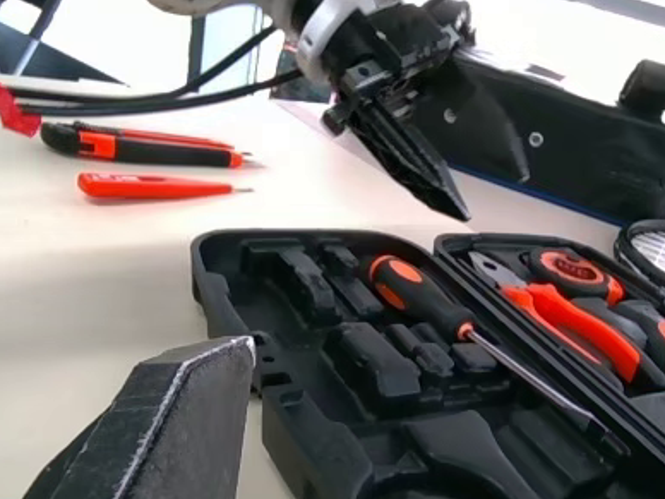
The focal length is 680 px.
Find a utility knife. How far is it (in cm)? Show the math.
Pixel: (136, 144)
Edge pixels: (40, 135), (248, 162)
Size in pixels = sqrt((248 - 40)^2 + (162 - 135)^2) = 210 px
Physical size: about 14.6 cm
Distance = focal length * physical size / size in pixels = 680 * 14.6 / 210 = 47.3 cm
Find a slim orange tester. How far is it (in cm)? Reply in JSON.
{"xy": [153, 187], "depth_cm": 42.9}
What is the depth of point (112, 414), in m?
0.070
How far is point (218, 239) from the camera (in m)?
0.336
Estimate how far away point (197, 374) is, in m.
0.079
